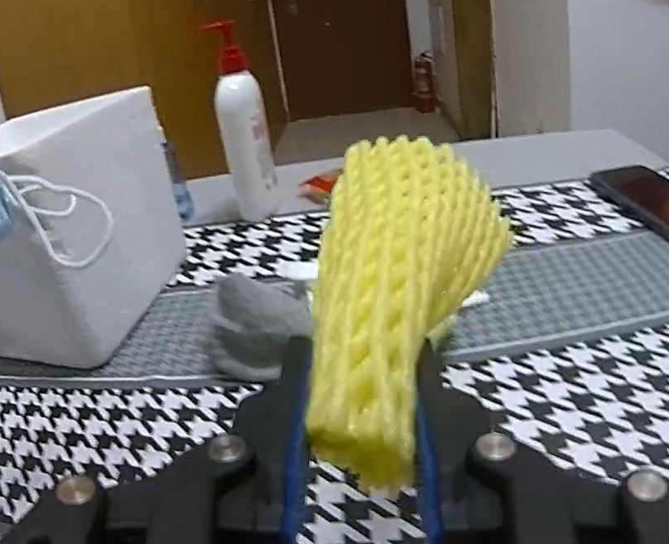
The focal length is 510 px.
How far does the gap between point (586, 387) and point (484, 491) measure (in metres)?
0.212

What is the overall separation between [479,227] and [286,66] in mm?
3974

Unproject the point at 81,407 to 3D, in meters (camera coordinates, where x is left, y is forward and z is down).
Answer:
(0.166, 0.294, 0.092)

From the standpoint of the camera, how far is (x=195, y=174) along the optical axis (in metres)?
1.857

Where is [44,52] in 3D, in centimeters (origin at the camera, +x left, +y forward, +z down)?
(96.9, 134.9, -69.2)

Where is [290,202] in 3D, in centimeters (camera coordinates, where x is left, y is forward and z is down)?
(4.7, 53.2, -7.3)

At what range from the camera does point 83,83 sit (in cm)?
140.9

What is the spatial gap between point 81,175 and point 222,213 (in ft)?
0.780

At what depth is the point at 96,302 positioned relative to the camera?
31.9cm

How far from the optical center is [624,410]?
22.6 centimetres

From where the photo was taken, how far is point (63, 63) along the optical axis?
4.503 ft

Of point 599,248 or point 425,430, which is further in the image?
point 599,248

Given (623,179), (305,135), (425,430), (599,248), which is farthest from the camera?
(305,135)

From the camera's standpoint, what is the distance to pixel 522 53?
5.274 feet

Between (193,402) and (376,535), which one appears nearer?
(376,535)

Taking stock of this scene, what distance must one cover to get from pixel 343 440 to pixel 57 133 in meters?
0.281

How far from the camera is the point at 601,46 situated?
3.892ft

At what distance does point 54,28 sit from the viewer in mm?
1306

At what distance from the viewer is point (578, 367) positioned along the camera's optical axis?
10.32 inches

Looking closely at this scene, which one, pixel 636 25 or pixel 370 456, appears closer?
pixel 370 456

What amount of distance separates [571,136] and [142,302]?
0.549 m

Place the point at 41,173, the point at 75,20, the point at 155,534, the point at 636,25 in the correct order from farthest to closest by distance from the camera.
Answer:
the point at 75,20 → the point at 636,25 → the point at 41,173 → the point at 155,534

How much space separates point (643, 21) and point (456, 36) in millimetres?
1617
